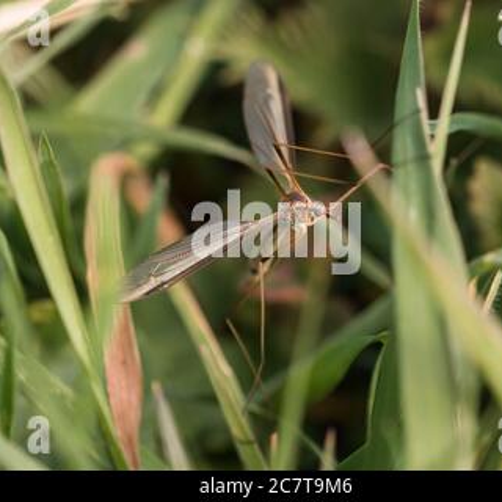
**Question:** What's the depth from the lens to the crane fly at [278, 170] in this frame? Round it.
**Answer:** around 0.21 metres

